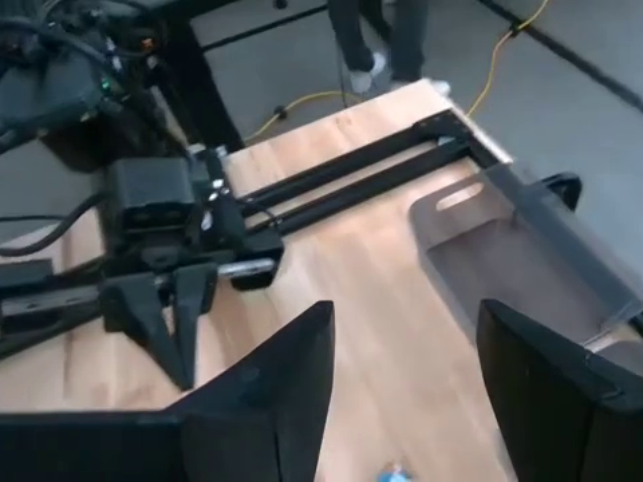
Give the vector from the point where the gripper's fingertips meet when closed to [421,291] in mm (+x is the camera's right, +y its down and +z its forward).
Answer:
(89, 36, 360)

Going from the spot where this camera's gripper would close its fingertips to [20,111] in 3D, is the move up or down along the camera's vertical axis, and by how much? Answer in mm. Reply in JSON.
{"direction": "up", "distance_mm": 98}

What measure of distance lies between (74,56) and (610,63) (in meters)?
2.458

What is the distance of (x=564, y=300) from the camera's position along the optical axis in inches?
16.73

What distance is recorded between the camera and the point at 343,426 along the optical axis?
0.399m

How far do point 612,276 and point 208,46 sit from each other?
2.845 metres

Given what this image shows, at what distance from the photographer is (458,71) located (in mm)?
2201

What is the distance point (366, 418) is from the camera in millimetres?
399

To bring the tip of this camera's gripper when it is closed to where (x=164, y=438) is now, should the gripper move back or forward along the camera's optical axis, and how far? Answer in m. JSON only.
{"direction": "back", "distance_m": 0.071}

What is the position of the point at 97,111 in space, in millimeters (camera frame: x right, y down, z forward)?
(-145, -84, 297)

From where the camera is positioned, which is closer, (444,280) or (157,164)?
(157,164)

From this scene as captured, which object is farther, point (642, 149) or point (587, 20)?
point (587, 20)

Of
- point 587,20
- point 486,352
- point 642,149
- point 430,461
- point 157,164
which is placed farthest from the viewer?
point 587,20

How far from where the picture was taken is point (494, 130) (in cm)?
188.8

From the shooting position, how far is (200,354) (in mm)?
478

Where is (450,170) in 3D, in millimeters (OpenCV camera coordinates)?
(172, -93, 563)

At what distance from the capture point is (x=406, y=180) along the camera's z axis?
0.566m

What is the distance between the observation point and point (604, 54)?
2066 millimetres

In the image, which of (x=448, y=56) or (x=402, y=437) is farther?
(x=448, y=56)

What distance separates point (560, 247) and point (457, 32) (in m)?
2.422

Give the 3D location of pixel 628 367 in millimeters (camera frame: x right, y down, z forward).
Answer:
(282, 117, 371)

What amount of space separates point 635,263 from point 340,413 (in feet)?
4.643

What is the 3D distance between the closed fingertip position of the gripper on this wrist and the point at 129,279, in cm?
22.8

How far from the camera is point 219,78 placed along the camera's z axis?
8.217ft

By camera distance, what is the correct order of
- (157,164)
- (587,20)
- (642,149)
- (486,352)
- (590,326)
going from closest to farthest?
(486,352) → (157,164) → (590,326) → (642,149) → (587,20)

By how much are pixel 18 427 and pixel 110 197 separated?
27.4 centimetres

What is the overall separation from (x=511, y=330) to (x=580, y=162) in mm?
1924
